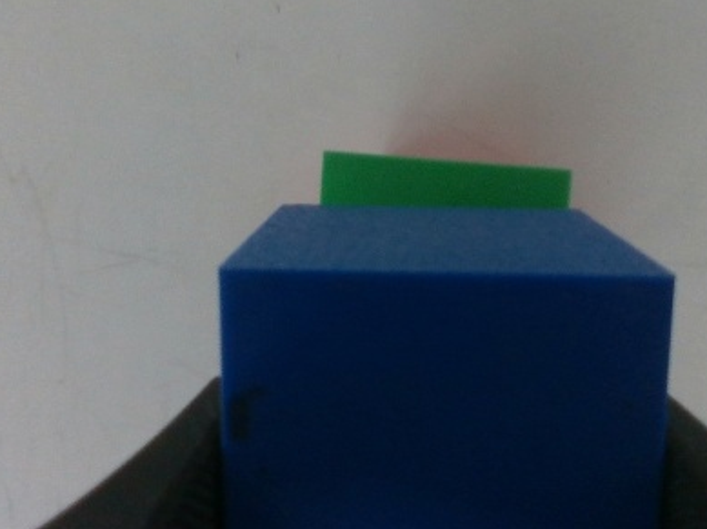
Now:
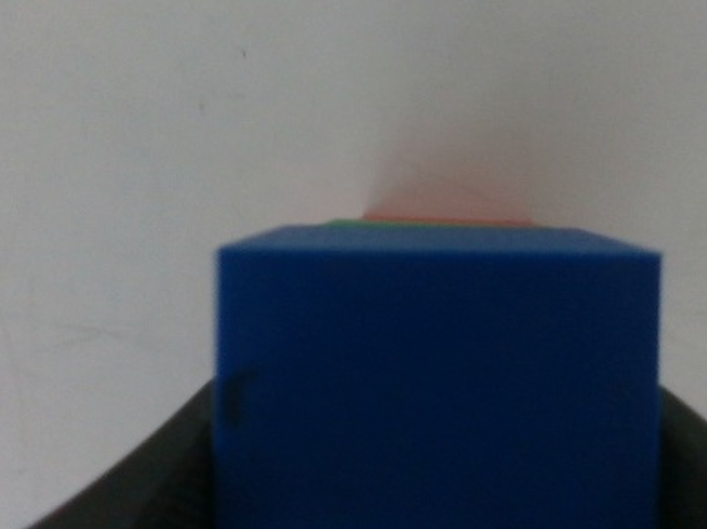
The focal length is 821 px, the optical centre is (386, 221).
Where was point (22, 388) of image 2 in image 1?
[67, 305]
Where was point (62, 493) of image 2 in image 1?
[99, 401]
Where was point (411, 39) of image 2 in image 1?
[432, 0]
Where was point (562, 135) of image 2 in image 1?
[567, 94]
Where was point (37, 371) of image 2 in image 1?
[80, 291]
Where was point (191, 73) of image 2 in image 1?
[230, 24]
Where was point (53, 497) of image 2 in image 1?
[91, 404]
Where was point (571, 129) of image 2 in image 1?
[576, 89]
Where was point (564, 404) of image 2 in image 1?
moved
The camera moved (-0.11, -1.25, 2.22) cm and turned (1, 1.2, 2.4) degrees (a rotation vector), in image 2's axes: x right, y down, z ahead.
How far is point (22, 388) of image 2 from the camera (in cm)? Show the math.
Match in image 1: (67, 305)
Lens distortion: small
Without the rotation = (67, 305) rotated by (-1, -1.2, -2.4) degrees = (51, 334)
Shift in y = 334 − 388 = -54 px
Pixels from centre = 334 − 221 = 113 px
Depth = (focal length × move down − pixels from centre × move ahead) / shift = (821 × (-1.25) − 113 × 2.22) / (-54) = (-1026.25 − 250.86) / (-54) = -1277.11 / (-54) = 23.7 cm
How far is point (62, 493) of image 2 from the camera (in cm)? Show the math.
Match in image 1: (99, 401)
Lens distortion: small
Without the rotation = (99, 401) rotated by (-1, -1.2, -2.4) degrees = (87, 430)
Shift in y = 430 − 493 = -63 px
Pixels from centre = 430 − 221 = 209 px
Depth = (focal length × move down − pixels from centre × move ahead) / shift = (821 × (-1.25) − 209 × 2.22) / (-63) = (-1026.25 − 463.98) / (-63) = -1490.23 / (-63) = 23.7 cm
